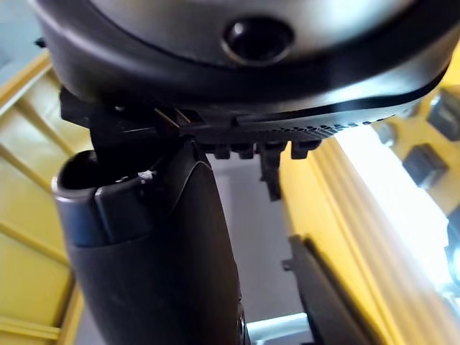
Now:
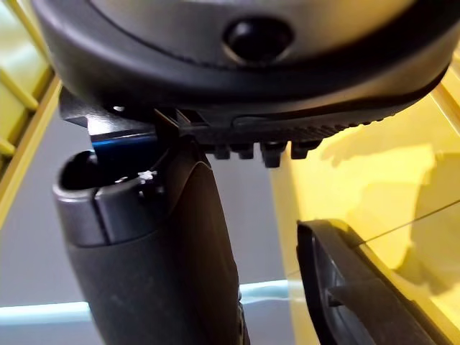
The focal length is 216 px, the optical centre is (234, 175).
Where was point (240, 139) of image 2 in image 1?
on the gripper
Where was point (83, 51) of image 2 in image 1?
on the gripper
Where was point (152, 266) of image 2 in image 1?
on the gripper
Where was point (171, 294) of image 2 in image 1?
on the gripper
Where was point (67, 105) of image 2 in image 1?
on the gripper
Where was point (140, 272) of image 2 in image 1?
on the gripper
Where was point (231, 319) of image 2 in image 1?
on the gripper
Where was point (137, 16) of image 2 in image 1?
on the gripper
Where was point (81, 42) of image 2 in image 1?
on the gripper
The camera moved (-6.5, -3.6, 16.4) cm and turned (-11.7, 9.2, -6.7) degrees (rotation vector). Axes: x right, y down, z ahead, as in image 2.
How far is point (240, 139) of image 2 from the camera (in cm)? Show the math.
Same point in image 1: it moves with the camera, so can't triangulate
Estimated depth ≈ 8.1 cm
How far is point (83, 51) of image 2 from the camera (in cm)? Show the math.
Same point in image 1: it moves with the camera, so can't triangulate
Estimated depth ≈ 4.7 cm
